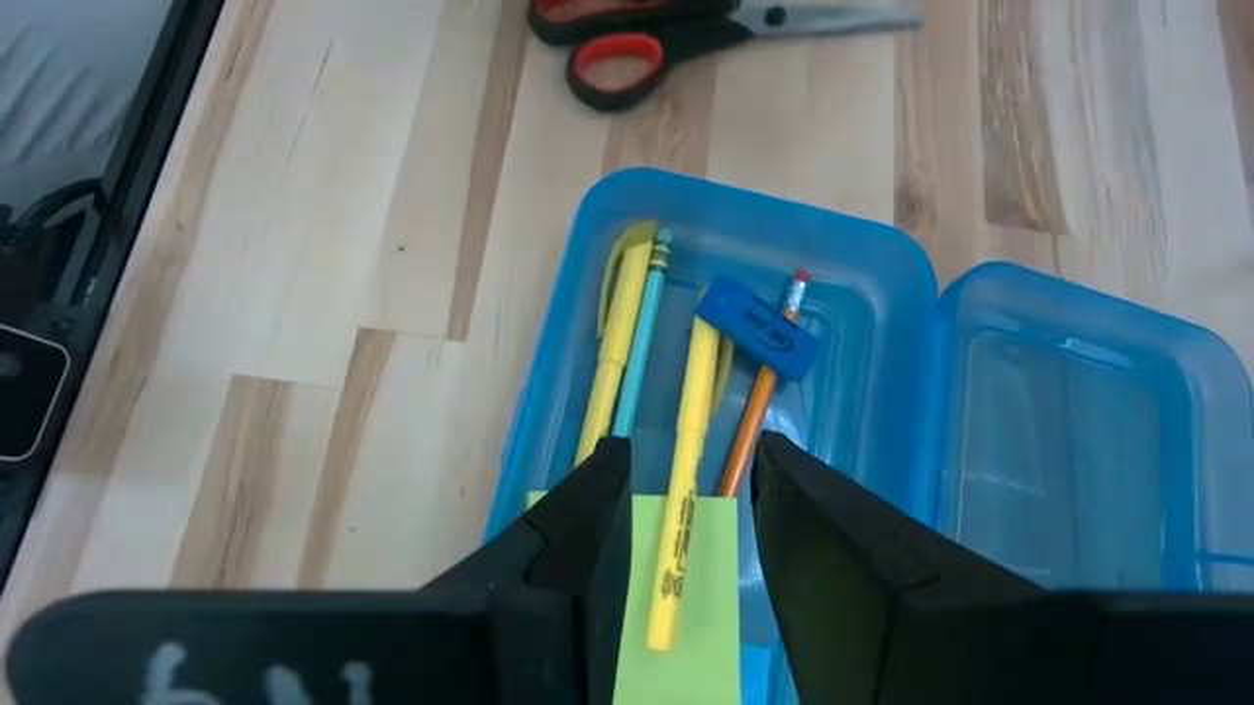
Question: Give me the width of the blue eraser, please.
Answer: 24 mm

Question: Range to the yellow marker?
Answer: 240 mm

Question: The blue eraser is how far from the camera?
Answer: 252 mm

